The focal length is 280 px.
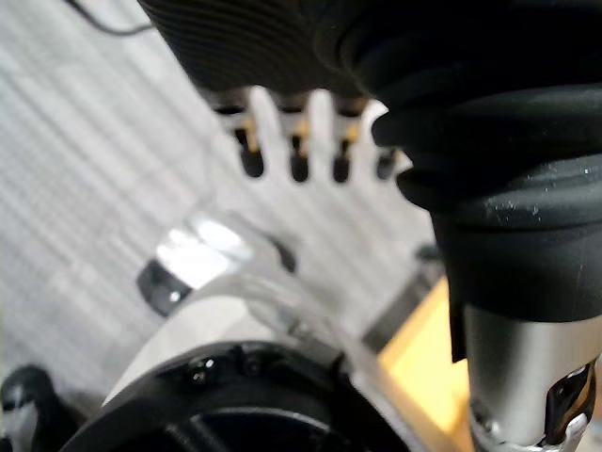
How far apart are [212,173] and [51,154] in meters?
0.26

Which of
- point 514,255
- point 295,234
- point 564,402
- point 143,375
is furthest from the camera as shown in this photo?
point 295,234

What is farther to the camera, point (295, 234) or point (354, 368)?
point (295, 234)

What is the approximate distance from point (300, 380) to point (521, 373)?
0.280ft

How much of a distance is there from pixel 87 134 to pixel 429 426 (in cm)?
63.0

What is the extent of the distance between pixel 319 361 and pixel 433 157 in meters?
0.11

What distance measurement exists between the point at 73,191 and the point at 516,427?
62.5cm

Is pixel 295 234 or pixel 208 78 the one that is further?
pixel 295 234

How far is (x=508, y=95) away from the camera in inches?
2.01

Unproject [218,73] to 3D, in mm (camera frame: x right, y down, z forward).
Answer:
(-29, -51, 91)

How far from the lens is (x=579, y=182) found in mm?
54

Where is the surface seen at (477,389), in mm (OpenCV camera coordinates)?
(59, 54, 100)

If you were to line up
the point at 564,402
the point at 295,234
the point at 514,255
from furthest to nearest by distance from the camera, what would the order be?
the point at 295,234 → the point at 564,402 → the point at 514,255

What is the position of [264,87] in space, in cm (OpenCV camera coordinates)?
(-1.6, -5.1, 9.9)

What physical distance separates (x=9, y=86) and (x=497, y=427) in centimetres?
73.6

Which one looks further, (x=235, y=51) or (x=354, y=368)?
(x=354, y=368)

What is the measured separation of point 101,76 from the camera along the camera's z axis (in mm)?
501

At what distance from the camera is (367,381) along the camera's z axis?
0.444 ft

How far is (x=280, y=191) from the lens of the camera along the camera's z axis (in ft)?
1.92

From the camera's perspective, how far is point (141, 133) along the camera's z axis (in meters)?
0.52

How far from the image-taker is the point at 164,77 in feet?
1.74

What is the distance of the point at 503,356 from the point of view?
0.08m

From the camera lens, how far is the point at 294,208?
59.3 centimetres
